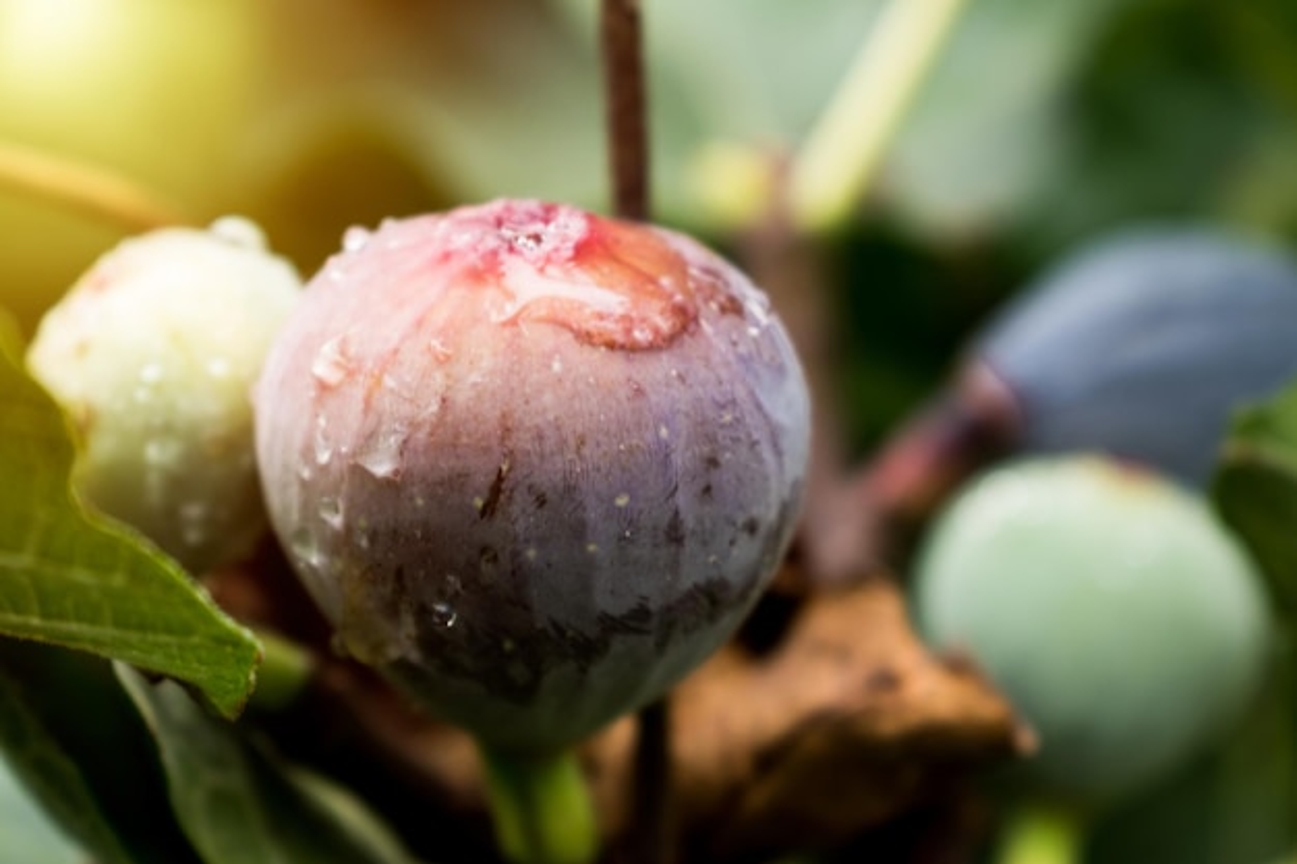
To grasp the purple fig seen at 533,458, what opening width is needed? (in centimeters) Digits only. 4.4
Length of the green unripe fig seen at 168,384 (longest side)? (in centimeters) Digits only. 2.8
